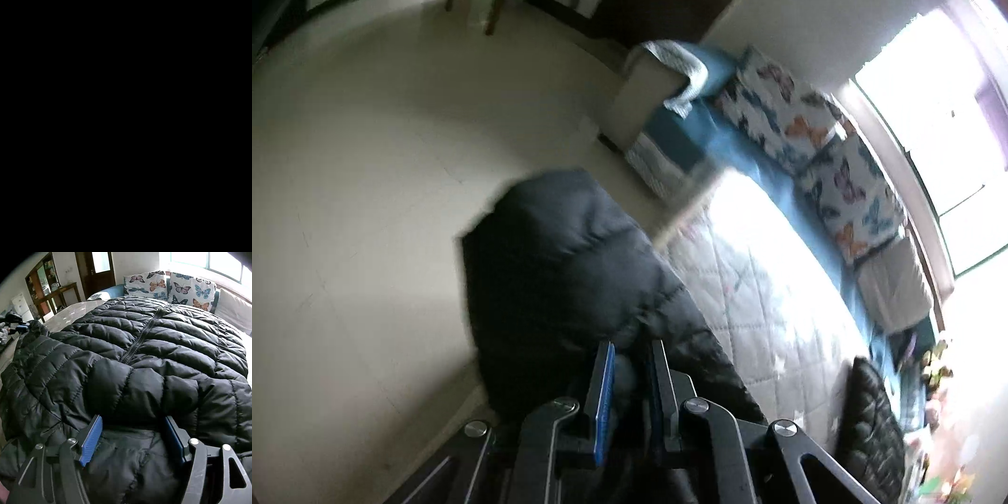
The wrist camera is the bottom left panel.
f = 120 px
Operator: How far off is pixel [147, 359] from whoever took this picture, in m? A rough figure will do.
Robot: Approximately 0.17m
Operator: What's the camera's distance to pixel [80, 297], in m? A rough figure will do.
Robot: Approximately 2.06m
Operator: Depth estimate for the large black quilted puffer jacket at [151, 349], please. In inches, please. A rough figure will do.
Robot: Approximately 7in
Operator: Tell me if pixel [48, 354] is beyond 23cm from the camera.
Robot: Nope
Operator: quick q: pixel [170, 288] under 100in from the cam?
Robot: Yep
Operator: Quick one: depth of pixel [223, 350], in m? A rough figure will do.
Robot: Approximately 0.16m
